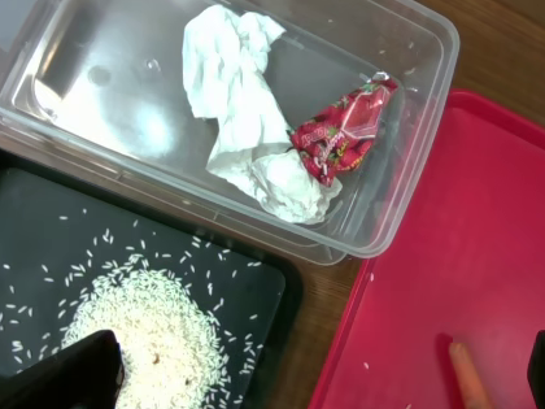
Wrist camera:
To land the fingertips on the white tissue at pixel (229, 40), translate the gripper 80 mm to the left, 41 mm up and 286 mm forward.
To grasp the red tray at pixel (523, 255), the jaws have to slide right.
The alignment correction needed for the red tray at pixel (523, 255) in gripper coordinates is 192 mm to the right and 156 mm down.
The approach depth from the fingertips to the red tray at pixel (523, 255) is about 280 mm.
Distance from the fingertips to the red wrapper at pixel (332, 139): 273 mm.
